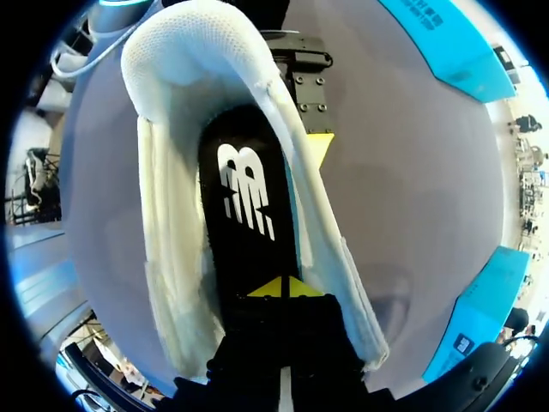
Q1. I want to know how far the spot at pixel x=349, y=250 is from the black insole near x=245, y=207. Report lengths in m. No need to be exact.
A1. 0.11 m

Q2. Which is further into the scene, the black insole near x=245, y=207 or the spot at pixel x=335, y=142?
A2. the spot at pixel x=335, y=142

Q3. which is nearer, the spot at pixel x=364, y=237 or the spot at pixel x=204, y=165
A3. the spot at pixel x=204, y=165

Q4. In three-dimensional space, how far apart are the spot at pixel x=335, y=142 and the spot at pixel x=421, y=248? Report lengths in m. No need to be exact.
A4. 0.16 m

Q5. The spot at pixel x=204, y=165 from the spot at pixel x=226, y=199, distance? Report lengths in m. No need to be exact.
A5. 0.03 m

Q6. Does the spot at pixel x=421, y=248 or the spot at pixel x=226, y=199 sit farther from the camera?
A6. the spot at pixel x=421, y=248

